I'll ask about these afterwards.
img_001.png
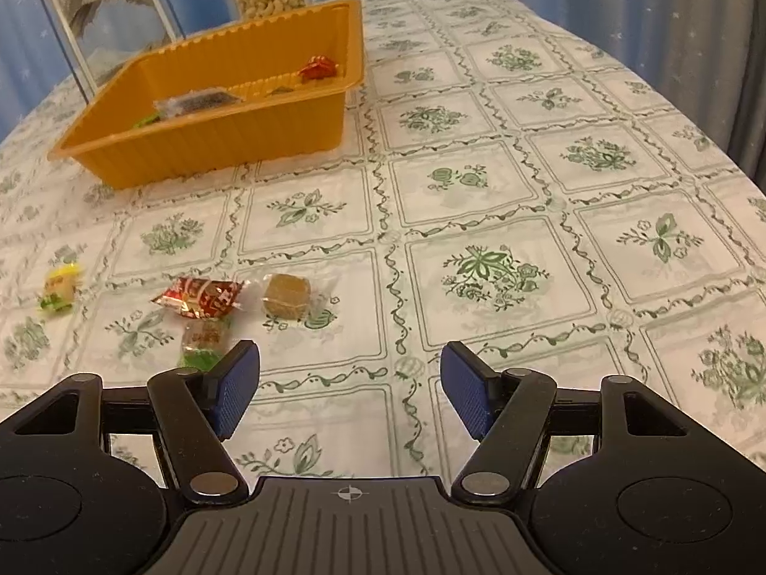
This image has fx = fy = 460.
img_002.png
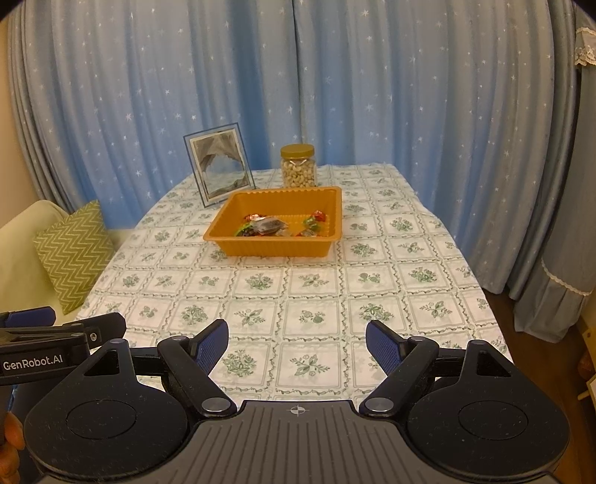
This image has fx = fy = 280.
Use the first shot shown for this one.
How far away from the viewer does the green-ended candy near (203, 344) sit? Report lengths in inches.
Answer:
It's 8.4 in away.
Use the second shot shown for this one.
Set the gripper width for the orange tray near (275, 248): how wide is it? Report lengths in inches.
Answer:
Approximately 10.8 in.
